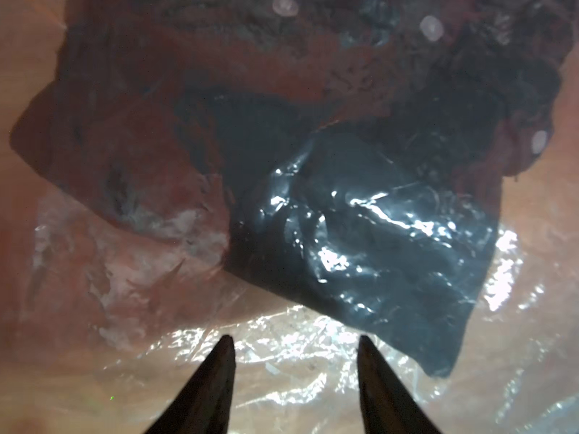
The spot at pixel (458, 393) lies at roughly 7 in from the camera.
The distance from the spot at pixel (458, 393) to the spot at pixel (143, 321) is 9 in.
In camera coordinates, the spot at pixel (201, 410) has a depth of 3 in.
